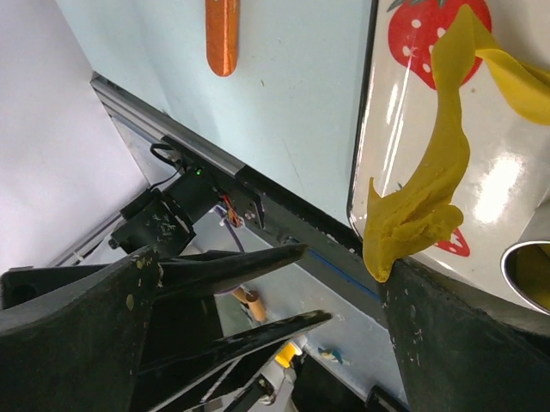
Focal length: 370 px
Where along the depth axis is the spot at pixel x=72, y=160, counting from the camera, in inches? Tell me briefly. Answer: Roughly 27.0 inches from the viewpoint.
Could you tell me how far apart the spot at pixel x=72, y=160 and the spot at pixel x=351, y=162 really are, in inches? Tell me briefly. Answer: approx 23.4 inches
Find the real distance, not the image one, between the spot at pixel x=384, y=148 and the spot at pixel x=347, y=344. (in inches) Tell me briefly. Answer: About 17.6 inches apart.
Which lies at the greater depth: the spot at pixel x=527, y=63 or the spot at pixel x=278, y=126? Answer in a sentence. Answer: It's the spot at pixel x=278, y=126.
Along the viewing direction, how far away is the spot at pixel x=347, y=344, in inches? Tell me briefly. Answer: Close to 23.7 inches.
